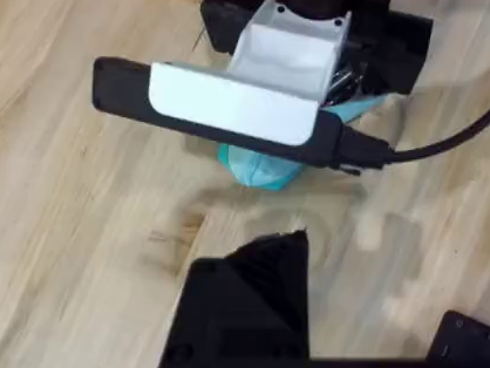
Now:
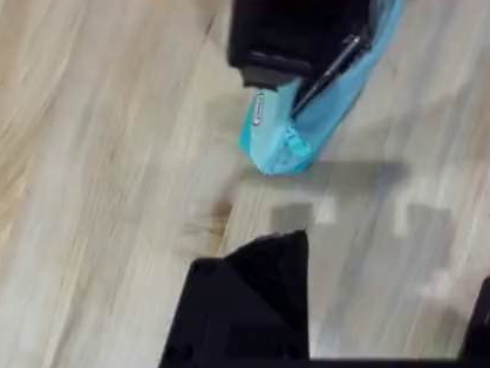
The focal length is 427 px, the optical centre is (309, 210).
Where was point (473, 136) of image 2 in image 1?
[444, 173]
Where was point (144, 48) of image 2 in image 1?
[131, 49]
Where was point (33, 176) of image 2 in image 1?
out of view
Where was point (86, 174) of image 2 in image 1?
[53, 168]
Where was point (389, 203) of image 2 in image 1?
[361, 229]
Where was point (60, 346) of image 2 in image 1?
[0, 348]
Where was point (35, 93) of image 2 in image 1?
[9, 79]
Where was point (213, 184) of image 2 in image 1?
[187, 193]
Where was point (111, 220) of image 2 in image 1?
[75, 220]
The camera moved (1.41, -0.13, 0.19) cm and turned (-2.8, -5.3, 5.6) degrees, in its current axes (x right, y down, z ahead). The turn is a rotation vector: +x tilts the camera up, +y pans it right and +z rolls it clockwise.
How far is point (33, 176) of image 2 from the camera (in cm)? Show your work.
Match in image 1: out of view, so can't triangulate
Depth ≈ 48.0 cm
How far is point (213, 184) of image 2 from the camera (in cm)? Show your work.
Match in image 1: (187, 193)
Lens distortion: small
Without the rotation = (187, 193) rotated by (2.8, 5.3, -5.6) degrees = (226, 183)
Disparity in x = 226 - 213 = 13 px
Pixels from centre = 226 - 309 = -83 px
Depth = (focal length × move right - pixels from centre × move ahead) / disparity = (427 × 1.41 - (-83) × 0.19) / 13 = (602.07 - (-15.77)) / 13 = 617.84 / 13 = 47.5 cm
